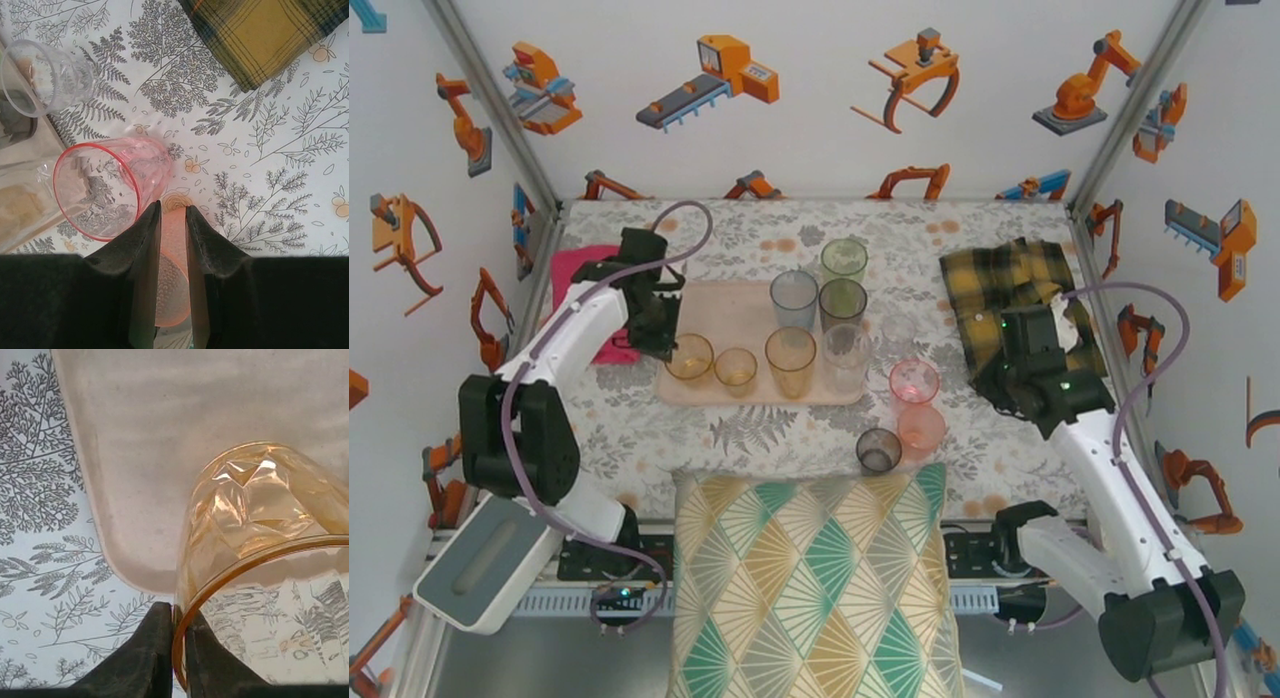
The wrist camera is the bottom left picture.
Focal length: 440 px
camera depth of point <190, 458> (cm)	21
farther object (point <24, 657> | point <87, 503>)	point <24, 657>
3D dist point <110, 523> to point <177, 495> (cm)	4
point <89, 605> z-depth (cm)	26
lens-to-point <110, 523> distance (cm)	23
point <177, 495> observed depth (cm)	22
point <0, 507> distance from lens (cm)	23
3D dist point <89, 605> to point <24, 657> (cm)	6
